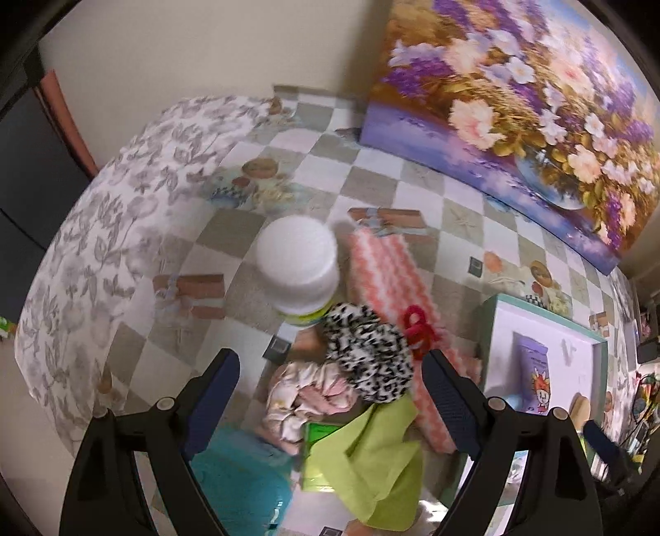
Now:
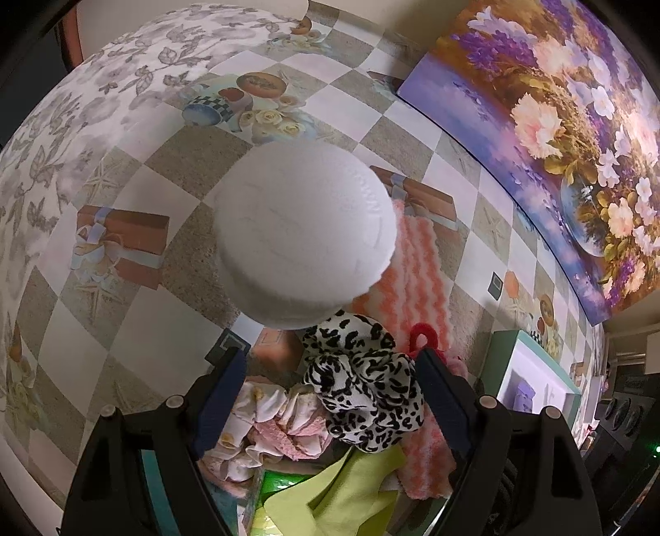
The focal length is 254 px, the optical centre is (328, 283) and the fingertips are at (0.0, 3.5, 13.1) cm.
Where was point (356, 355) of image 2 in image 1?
[354, 326]
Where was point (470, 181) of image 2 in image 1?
[435, 192]
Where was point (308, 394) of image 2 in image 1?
[332, 363]
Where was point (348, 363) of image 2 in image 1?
[348, 331]
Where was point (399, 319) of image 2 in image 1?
[389, 306]
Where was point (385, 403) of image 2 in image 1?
[381, 357]
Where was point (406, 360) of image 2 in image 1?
[388, 326]
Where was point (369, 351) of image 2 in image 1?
[361, 322]
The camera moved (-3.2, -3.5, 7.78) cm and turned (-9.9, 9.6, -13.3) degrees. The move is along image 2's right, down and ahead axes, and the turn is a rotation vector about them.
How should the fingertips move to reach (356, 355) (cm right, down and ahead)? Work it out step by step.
Same point in image 1: (354, 326)
Lens distortion: small
With the camera's turn undone = (354, 326) rotated by (9.9, -9.6, 13.3) degrees = (306, 282)
Parallax in y = 282 − 355 = -73 px
Pixels from centre = 282 − 283 = -1 px
Depth = (focal length × move down − pixels from centre × move ahead) / parallax = (254 × (-3.5) − (-1) × 7.78) / (-73) = (-889 − (-7.78)) / (-73) = -881.22 / (-73) = 12.1 cm
Right of the camera = (x − centre x) × depth / focal length = (356 − 328) × 12.1 / 254 = 1.3 cm
Down from the camera = (y − centre y) × depth / focal length = (355 − 283) × 12.1 / 254 = 3.4 cm
Offset = (right, down, depth) − fingertips = (1.3, 3.4, 12.1) − (0.0, 3.5, 13.1) = (1.3, -0.1, -1.0) cm
Would the fingertips close on that exact spot? yes
